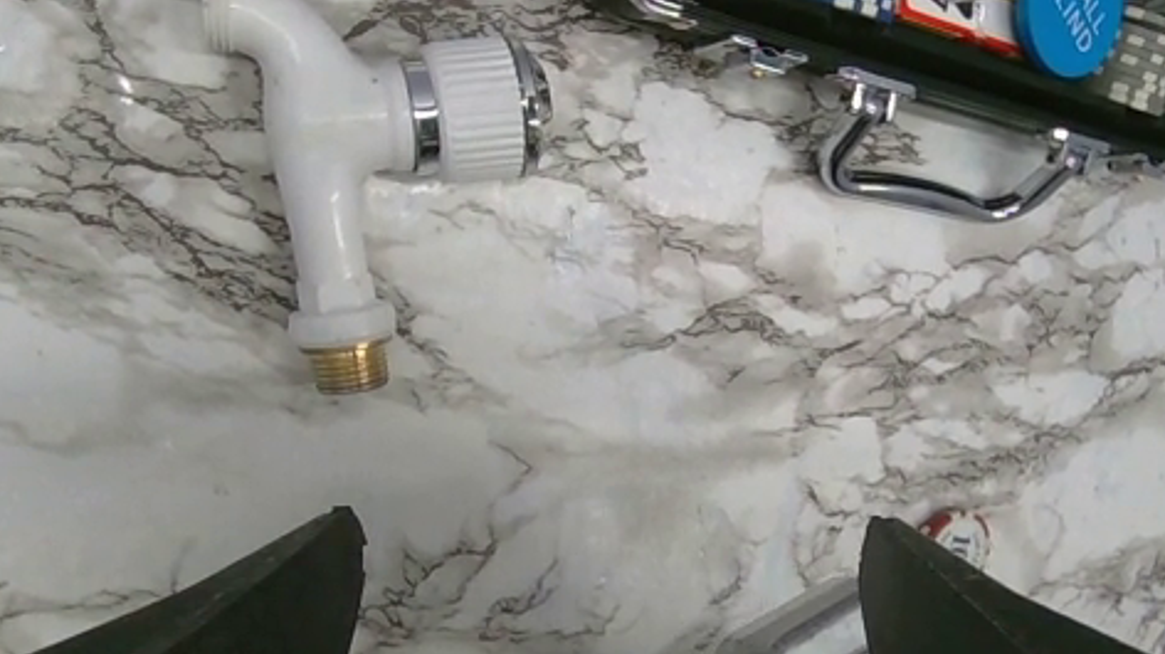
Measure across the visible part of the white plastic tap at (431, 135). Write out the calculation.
Actual size ≈ 7.4 cm
Edge pixels: (276, 181), (551, 100)
Size in pixels = √((551 − 276)² + (181 − 100)²) = 287 px
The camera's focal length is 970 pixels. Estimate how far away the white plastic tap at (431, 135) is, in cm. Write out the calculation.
Distance from the camera = focal length × actual size / size in pixels = 970 × 7.4 / 287 = 25.0 cm
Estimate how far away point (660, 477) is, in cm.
34.4
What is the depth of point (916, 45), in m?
0.31
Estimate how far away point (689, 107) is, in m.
0.32
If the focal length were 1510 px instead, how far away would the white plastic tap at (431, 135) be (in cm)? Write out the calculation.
Distance from the camera = focal length × actual size / size in pixels = 1510 × 7.4 / 287 = 38.9 cm
